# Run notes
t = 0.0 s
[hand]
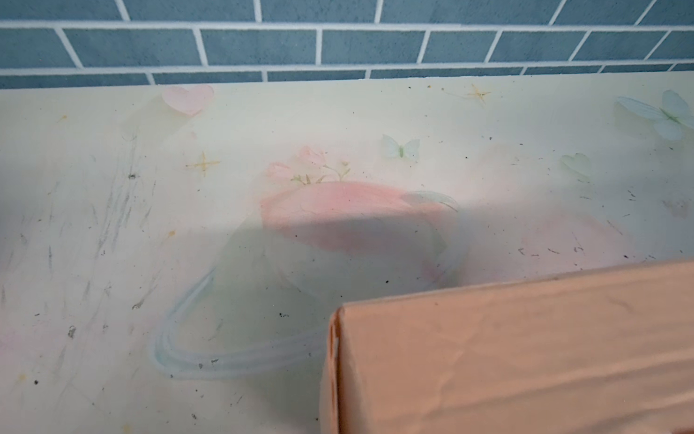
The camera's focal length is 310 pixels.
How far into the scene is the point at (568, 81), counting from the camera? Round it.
Roughly 18 in from the viewpoint.
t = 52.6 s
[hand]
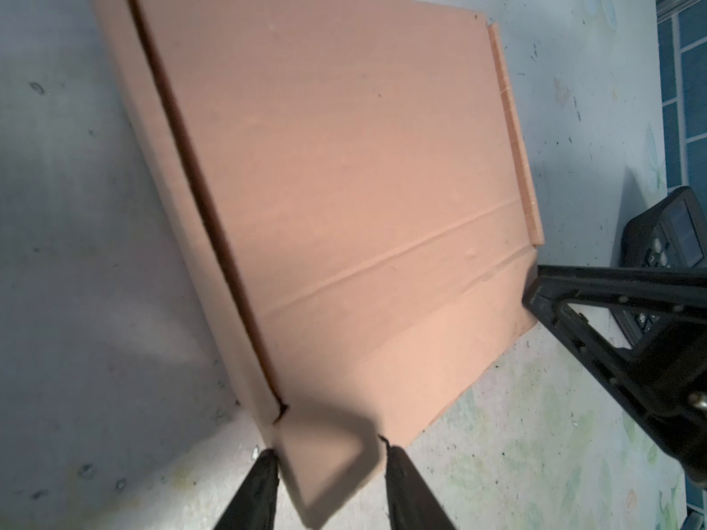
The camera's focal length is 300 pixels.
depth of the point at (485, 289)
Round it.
It's 5 in away.
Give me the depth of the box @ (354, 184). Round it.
It's roughly 4 in from the lens.
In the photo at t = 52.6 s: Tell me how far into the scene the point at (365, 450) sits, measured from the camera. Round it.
Its depth is about 4 in.
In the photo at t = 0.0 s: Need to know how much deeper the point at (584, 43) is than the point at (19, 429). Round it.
11 in more distance.
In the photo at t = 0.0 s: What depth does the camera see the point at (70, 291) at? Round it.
Close to 9 in.
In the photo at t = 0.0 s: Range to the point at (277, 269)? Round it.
About 10 in from the camera.
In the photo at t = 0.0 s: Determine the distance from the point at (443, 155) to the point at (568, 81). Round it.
Estimated: 10 in.
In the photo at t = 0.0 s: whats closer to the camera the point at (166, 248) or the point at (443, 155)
The point at (166, 248) is in front.
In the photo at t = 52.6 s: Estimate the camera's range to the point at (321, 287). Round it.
3 in or so.
